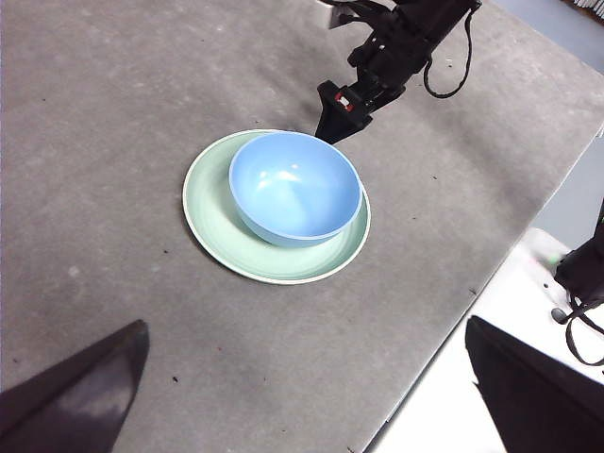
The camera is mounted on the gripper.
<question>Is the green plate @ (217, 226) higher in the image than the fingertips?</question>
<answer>Yes.</answer>
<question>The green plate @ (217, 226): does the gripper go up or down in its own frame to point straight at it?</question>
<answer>Down.</answer>
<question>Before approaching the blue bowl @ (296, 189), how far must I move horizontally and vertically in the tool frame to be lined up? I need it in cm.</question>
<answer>Left: 1.5 cm and down: 5.8 cm.</answer>
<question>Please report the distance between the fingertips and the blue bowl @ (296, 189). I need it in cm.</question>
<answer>~36.8 cm.</answer>
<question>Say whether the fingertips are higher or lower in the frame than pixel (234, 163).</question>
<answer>Lower.</answer>
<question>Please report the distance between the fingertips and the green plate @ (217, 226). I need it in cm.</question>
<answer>~32.8 cm.</answer>
